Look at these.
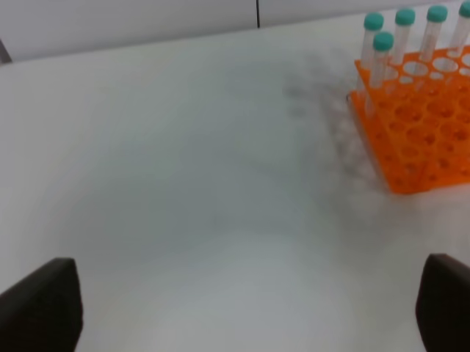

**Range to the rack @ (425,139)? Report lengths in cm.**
Around 44.5 cm.

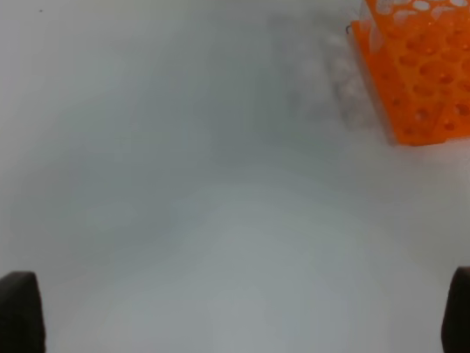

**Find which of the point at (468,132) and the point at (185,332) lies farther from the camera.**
The point at (468,132).

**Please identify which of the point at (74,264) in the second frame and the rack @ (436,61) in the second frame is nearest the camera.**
The point at (74,264) in the second frame.

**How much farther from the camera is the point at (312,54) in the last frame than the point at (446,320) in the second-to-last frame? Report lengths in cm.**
40.0 cm.

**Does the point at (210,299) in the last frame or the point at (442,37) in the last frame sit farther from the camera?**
The point at (442,37) in the last frame.

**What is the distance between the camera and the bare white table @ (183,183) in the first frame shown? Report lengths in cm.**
Around 47.0 cm.

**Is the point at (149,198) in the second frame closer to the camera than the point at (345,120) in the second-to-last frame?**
Yep.

